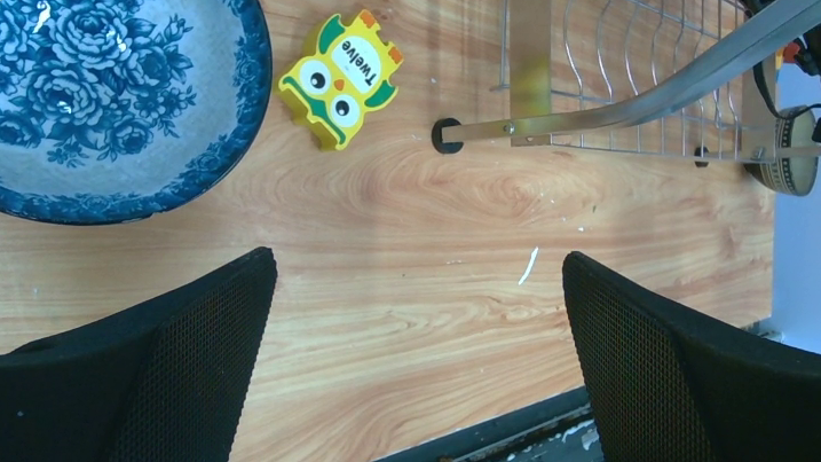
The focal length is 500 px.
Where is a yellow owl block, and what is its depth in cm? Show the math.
Pixel: (333, 88)
Endpoints: (307, 41), (375, 109)
Span in pixels = sqrt((375 - 307)^2 + (109 - 41)^2) = 96 px
Actual span: about 4.9 cm
Distance = focal length * actual span / span in pixels = 500 * 4.9 / 96 = 25.5 cm
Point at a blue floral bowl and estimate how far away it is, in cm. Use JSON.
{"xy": [97, 63], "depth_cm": 19.9}
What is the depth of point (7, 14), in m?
0.177
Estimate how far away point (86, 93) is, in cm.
19.6
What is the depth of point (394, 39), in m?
0.299
